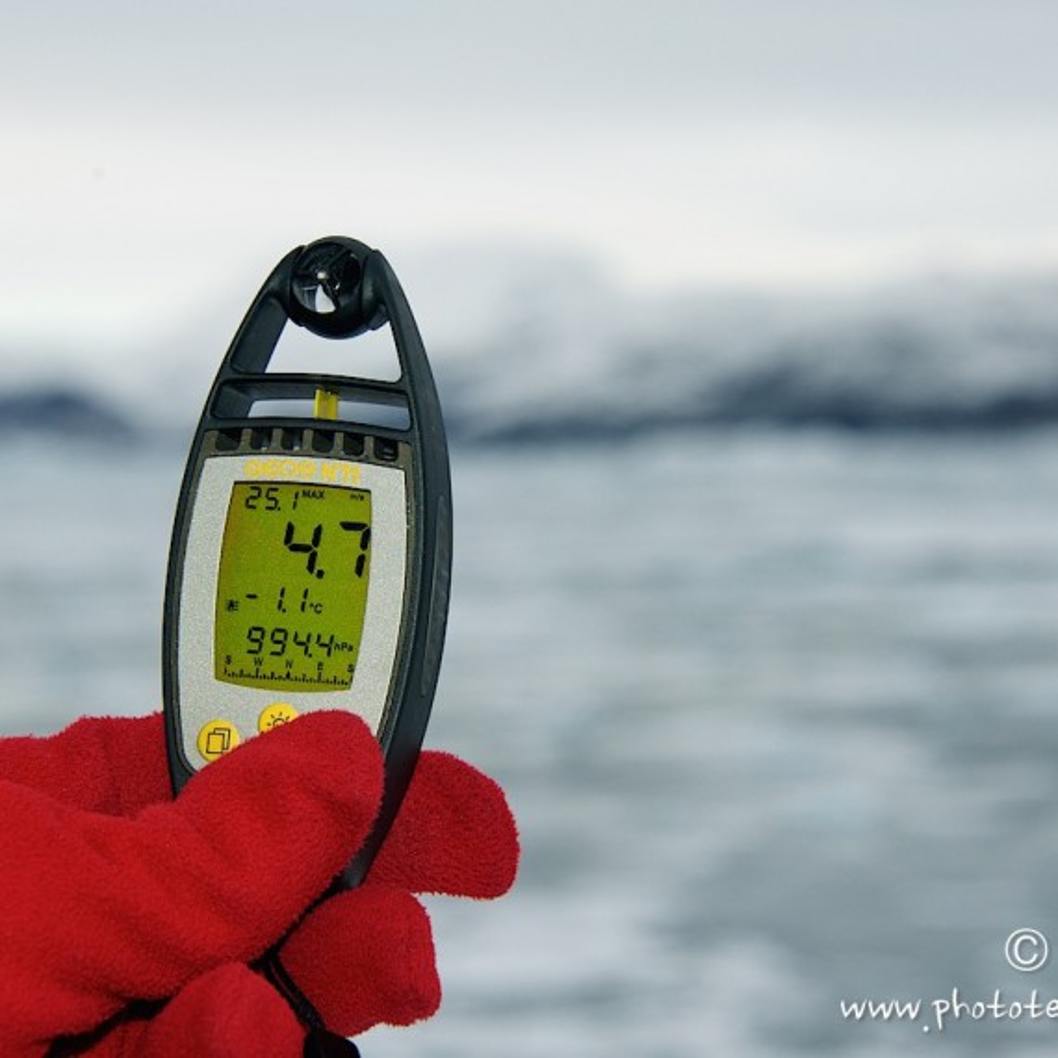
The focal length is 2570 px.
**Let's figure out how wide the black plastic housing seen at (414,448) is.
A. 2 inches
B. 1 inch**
A

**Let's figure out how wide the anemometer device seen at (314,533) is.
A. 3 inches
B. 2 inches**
B

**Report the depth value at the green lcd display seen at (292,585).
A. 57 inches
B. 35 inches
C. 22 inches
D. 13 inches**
C

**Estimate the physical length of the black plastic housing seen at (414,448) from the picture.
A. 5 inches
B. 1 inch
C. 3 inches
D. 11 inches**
A

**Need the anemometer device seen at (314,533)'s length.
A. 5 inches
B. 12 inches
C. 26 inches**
A

